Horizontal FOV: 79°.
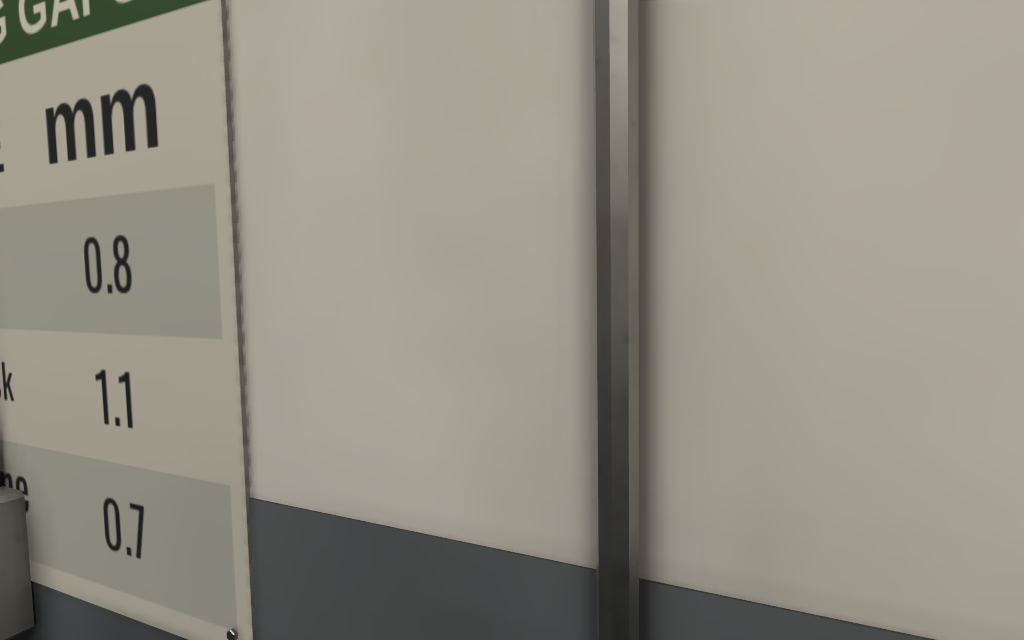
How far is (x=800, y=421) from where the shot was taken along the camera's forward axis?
232 mm

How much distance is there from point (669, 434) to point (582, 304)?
6.4 cm

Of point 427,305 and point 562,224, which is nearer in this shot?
point 562,224

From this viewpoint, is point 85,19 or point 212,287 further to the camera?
point 85,19

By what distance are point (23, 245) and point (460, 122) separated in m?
0.37

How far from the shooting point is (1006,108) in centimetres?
19.8

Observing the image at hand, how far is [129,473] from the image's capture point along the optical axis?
41.3 centimetres

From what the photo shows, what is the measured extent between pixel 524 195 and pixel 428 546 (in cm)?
17.7

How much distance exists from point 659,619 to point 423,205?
0.21 meters

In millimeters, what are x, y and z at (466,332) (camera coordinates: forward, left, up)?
(293, 21, -6)

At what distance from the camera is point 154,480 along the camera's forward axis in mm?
402

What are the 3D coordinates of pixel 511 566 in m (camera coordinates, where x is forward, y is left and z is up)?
(0.290, 0.000, -0.114)

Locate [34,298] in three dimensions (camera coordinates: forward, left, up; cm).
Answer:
(44.8, 34.1, 1.5)

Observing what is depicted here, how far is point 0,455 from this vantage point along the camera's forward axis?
1.595 feet

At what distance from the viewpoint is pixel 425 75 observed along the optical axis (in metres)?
0.29

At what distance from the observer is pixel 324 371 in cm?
33.5

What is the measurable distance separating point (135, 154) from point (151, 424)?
16.9cm

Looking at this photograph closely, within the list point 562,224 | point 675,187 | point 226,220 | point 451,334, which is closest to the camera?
point 675,187

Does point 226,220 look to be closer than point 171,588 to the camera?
Yes

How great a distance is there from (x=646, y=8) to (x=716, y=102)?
48 mm

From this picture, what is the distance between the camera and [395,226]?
1.007 feet

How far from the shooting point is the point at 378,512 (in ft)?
1.07

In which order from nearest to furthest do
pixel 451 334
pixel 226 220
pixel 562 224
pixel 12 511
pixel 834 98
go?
pixel 834 98 < pixel 562 224 < pixel 451 334 < pixel 226 220 < pixel 12 511
